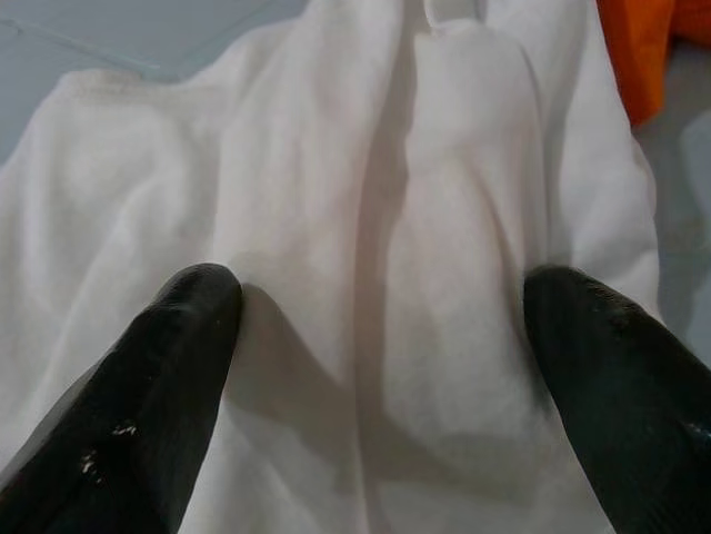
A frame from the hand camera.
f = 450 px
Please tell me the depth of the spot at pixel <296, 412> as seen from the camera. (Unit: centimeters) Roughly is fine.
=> 9 cm.
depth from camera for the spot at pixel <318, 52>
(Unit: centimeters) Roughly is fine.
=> 12 cm.
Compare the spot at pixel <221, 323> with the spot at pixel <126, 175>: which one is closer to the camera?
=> The spot at pixel <221, 323>.
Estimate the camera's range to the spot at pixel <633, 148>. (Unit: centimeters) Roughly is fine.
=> 11 cm.
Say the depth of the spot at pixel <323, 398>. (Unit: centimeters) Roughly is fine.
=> 9 cm.
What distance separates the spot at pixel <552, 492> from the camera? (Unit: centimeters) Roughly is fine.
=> 9 cm.
